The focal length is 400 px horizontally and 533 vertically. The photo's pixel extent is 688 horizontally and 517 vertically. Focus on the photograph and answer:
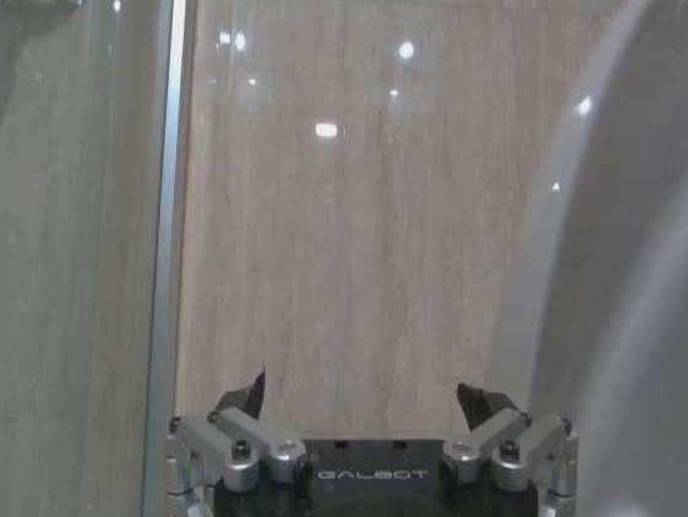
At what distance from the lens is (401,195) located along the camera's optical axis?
61.8 centimetres

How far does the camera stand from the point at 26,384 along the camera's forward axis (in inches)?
23.10

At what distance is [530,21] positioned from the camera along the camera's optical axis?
26.13 inches

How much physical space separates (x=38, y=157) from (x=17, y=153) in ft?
0.109

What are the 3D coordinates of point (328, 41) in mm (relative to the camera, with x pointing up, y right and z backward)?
(262, -26, -649)

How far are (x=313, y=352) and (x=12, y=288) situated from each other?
0.463 m

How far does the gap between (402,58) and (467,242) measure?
0.245 meters

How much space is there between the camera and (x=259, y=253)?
586 millimetres

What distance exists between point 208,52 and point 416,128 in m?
0.340

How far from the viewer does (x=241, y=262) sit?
22.97 inches

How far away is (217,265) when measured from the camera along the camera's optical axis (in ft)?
1.910

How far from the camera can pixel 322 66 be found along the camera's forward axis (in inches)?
25.21

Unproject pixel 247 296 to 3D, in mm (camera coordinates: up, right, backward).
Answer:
(-42, -141, -575)

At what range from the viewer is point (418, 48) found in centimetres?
65.0

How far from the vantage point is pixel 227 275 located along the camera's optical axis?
58.0cm

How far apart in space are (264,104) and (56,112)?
0.344 m

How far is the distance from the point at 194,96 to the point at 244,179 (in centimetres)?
13.0

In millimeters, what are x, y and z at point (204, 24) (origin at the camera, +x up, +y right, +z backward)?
(282, -226, -645)
